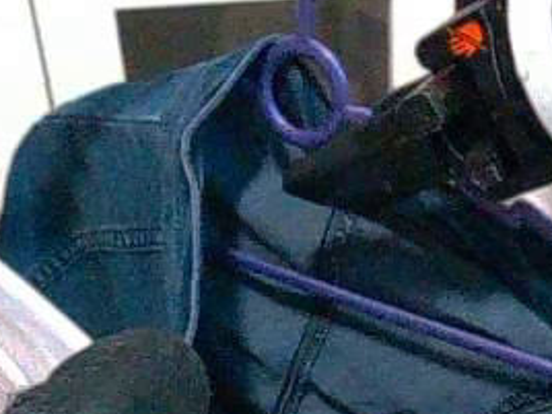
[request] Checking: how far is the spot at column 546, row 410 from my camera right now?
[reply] 299 mm
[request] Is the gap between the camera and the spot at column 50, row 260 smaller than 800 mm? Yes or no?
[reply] Yes
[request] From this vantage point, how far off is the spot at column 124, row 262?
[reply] 329 mm
